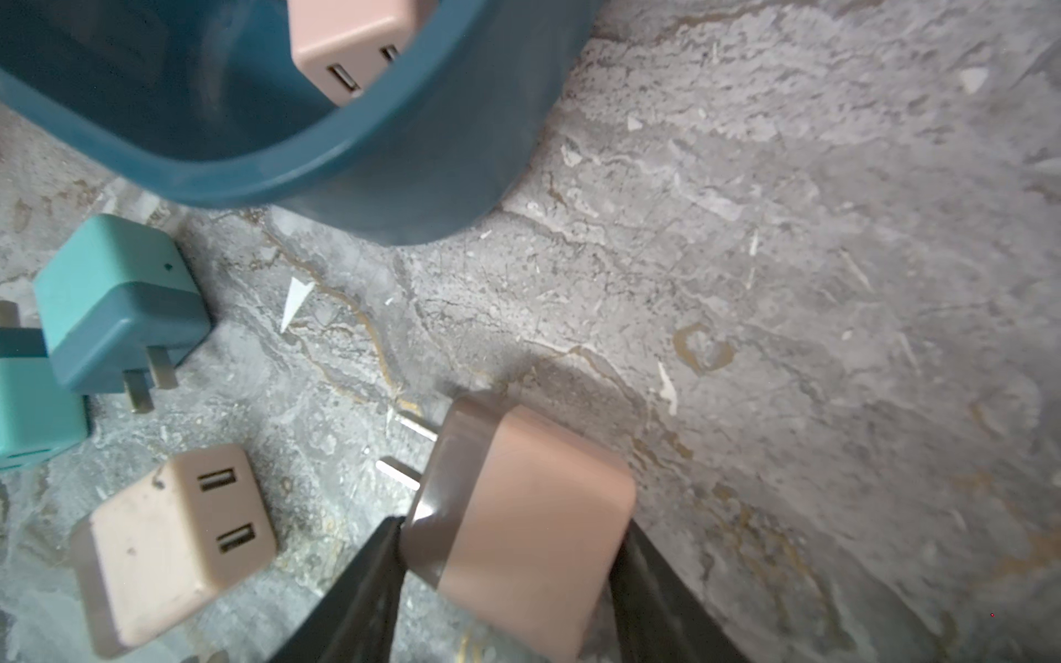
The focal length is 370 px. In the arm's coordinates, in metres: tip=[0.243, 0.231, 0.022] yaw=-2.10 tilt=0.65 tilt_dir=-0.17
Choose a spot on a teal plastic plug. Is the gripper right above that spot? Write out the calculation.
Teal plastic plug: pixel (119, 300)
Where the gripper would land: (516, 539)
Offset right in the image ≈ -0.127 m
Offset up in the image ≈ 0.060 m
Image right, in the arm's axes = (cos(yaw), sin(yaw)) = (cos(-2.10), sin(-2.10)) = (-0.505, -0.863)
Image up, in the arm's axes = (-sin(yaw), cos(yaw)) = (0.863, -0.505)
Move = offset right · image right + offset up · image up = -0.127 · (-0.505, -0.863) + 0.060 · (0.863, -0.505) = (0.116, 0.079) m
Target = tip + move = (0.243, 0.231) + (0.116, 0.079) = (0.359, 0.310) m
Distance to move = √(0.116² + 0.079²) = 0.140 m
Lined up (within 0.02 m)? 0.140 ≥ 0.02, so no
